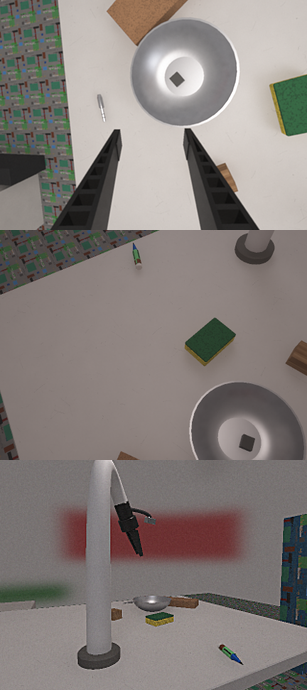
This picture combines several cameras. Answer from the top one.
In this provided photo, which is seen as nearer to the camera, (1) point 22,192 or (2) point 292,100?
(2) point 292,100

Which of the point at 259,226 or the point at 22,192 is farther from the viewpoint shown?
the point at 22,192

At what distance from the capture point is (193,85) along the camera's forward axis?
35.5 cm

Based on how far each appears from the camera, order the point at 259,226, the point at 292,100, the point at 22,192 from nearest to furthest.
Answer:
the point at 292,100
the point at 259,226
the point at 22,192

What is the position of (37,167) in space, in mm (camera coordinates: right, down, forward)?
(-864, 388, 1428)

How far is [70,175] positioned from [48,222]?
49.0cm

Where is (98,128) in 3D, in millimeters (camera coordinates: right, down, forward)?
(-120, 30, 420)

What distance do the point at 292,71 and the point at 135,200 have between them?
38.0 cm

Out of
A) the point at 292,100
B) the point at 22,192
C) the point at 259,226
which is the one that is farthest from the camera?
the point at 22,192

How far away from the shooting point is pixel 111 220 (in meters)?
0.437

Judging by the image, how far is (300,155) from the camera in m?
0.327

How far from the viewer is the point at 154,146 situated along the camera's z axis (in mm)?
391

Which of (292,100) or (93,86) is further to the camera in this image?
(93,86)

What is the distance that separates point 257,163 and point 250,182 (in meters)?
0.038

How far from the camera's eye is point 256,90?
334 millimetres

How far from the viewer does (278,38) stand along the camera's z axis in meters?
0.317

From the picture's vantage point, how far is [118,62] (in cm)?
39.1

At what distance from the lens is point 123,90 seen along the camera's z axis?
1.295 ft

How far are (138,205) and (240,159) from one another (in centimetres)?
23.2

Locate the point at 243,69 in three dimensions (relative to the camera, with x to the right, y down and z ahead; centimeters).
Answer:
(15.5, -7.9, 33.5)

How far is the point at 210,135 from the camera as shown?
0.361 m

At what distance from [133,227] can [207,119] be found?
11.71 inches

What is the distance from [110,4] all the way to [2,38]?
1.578 metres
